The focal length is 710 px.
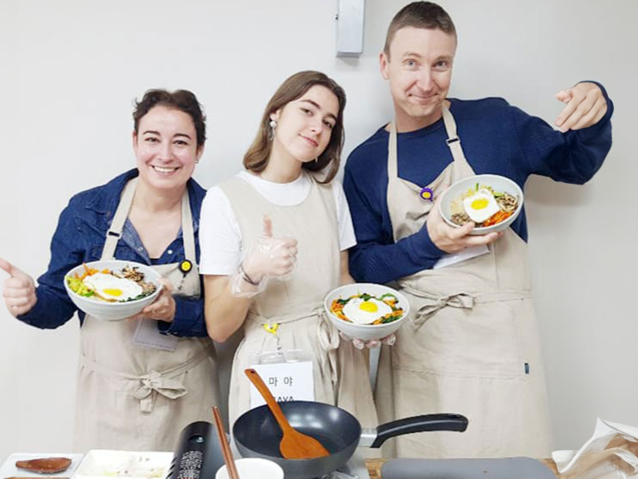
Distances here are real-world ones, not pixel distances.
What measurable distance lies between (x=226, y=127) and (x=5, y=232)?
905 millimetres

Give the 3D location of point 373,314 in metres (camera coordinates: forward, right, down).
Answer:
(2.05, 0.16, 0.22)

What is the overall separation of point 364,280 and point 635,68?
4.38 feet

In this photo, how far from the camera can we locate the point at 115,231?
220 cm

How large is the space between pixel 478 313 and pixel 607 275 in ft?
2.60

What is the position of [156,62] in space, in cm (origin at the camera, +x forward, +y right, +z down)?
(251, -58, -63)

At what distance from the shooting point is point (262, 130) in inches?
85.8

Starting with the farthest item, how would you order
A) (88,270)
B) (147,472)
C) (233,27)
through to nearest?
(233,27)
(88,270)
(147,472)

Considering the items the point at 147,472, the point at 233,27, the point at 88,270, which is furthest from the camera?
the point at 233,27

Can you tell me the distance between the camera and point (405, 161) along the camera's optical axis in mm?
2354

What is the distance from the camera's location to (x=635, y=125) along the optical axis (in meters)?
2.73

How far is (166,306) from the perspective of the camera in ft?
6.76

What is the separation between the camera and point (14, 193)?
2541 millimetres

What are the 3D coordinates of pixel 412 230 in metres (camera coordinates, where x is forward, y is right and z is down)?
(2.35, 0.31, -0.03)

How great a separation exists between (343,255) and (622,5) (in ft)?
4.69

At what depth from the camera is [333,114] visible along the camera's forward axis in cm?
215

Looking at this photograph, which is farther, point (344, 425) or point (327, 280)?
point (327, 280)

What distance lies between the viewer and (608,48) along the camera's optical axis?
8.79ft

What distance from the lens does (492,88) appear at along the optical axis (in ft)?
8.69

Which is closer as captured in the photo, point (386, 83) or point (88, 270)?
point (88, 270)

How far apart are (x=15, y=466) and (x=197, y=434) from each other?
371 mm

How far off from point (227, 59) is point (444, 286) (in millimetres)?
1110

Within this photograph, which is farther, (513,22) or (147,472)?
(513,22)
